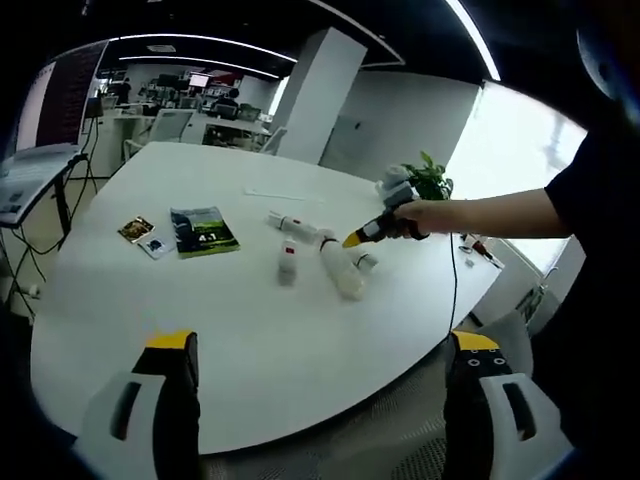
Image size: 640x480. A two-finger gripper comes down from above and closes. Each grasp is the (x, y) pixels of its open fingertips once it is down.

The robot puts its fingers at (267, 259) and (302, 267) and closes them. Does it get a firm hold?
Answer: Yes

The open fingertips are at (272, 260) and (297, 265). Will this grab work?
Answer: Yes

